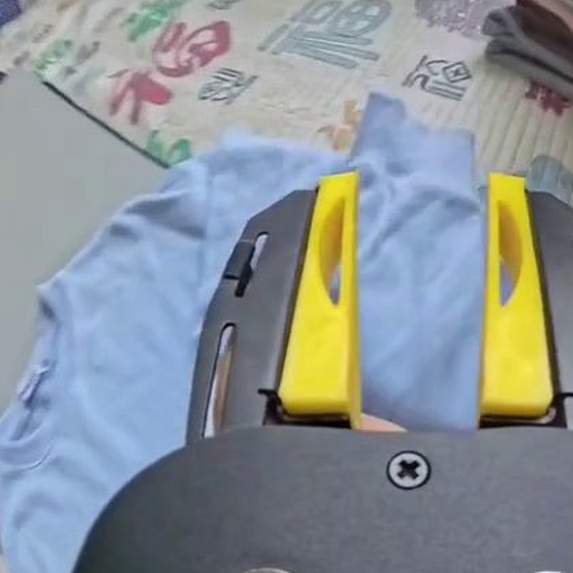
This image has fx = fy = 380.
The distance from the camera to pixel (395, 253) exceeds that to pixel (467, 408) by 1.6 inches.
Pixel (159, 397) lies at roughly 12.2 inches from the camera.
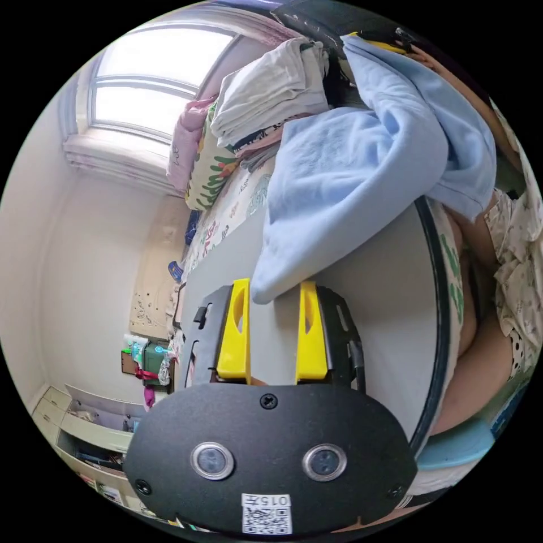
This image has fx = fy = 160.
The distance from the camera to pixel (172, 268) exceeds that to pixel (367, 284) by 66.8 inches.
Pixel (132, 255) lies at roughly 62.6 inches from the camera.
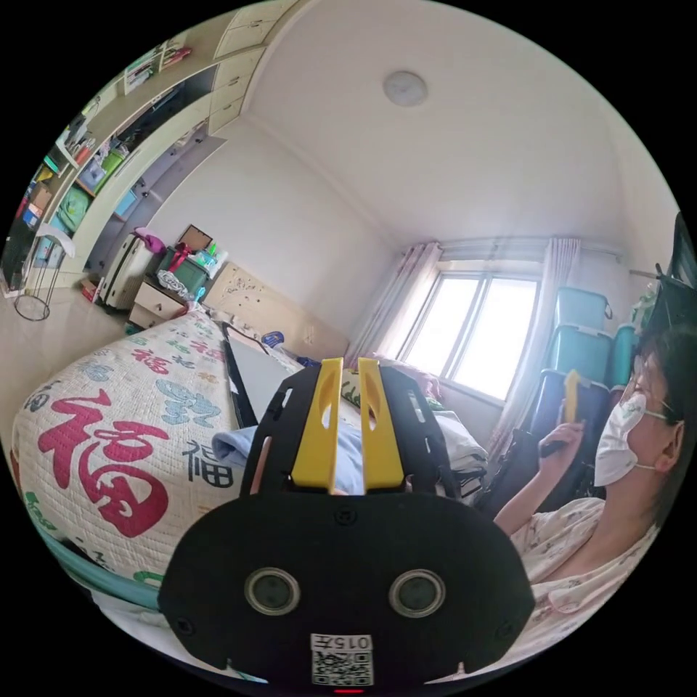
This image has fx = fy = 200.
Pixel (513, 378) lies at roughly 61.2 inches from the camera.
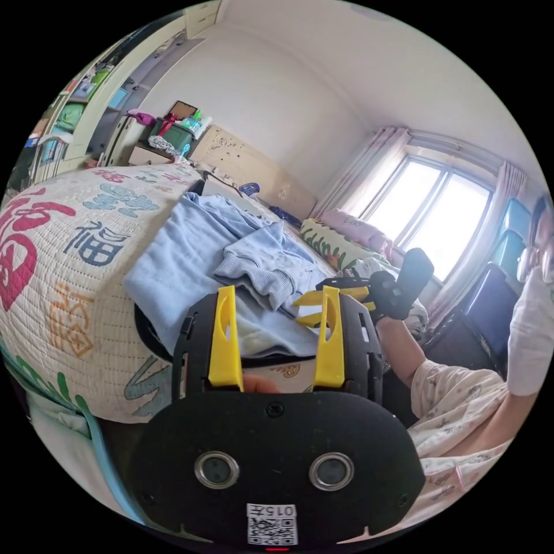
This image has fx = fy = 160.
Pixel (326, 142) lies at roughly 73.8 inches from the camera.
